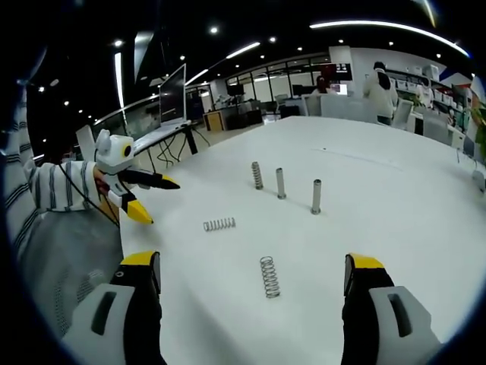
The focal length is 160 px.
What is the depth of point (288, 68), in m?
4.522
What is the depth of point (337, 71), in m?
2.223
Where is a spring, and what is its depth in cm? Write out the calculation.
Position in the image: (223, 223)
Endpoints: (203, 227), (235, 221)
Size in the image = √((235 − 203)² + (227 − 221)²) = 33 px
True size ≈ 5.7 cm
Depth = focal length × true size / size in the image = 160 × 5.7 / 33 = 27.6 cm
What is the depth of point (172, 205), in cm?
34.6
